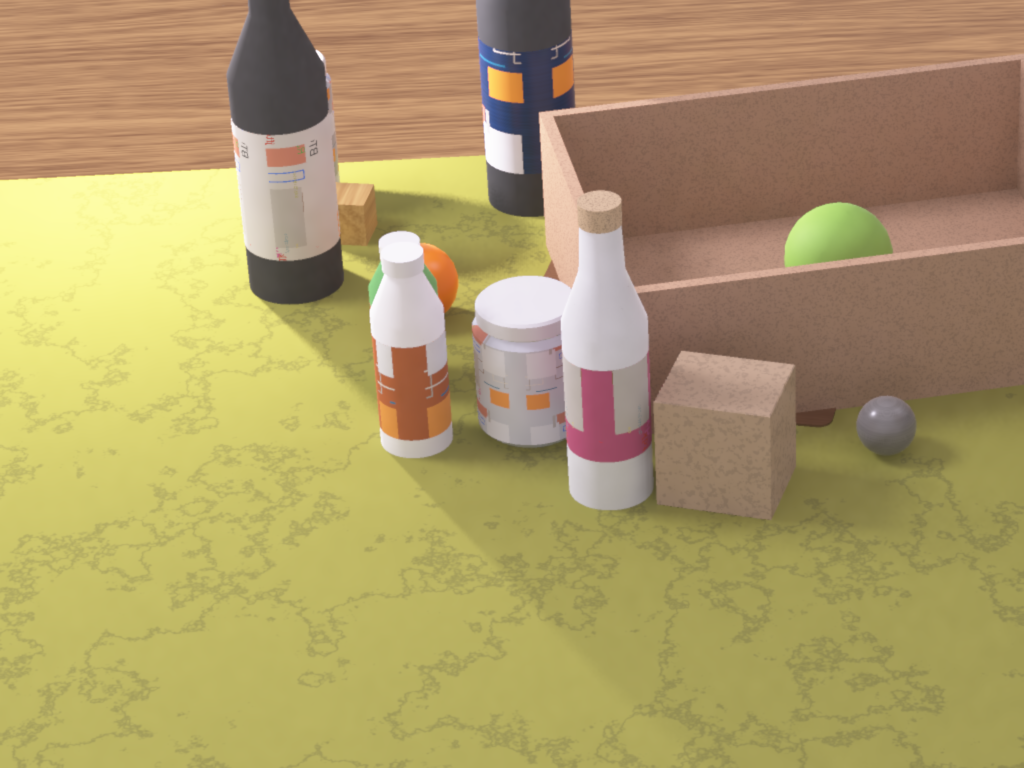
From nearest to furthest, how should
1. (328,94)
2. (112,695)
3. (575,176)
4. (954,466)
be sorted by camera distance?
1. (112,695)
2. (954,466)
3. (575,176)
4. (328,94)

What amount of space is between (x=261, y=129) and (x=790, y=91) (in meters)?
0.425

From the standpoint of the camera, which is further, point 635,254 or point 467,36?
point 467,36

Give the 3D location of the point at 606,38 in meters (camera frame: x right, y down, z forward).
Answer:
(0.146, -0.535, 4.924)

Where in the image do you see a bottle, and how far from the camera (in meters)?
[410,357], 2.267 meters

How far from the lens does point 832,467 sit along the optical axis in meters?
2.272

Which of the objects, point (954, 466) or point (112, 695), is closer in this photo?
point (112, 695)

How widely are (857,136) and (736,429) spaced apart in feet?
1.487

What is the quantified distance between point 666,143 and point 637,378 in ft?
1.278

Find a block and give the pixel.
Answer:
[356, 212]

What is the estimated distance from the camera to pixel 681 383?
221.6cm

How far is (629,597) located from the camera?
2.149m

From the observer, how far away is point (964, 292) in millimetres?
2304

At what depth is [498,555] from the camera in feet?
7.218

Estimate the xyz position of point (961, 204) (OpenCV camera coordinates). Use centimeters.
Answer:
(36.6, -14.6, 258.9)

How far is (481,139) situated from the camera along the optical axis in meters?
4.654

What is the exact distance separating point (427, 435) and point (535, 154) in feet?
1.210

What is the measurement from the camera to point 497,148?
2.595 metres

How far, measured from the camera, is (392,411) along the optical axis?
2296mm
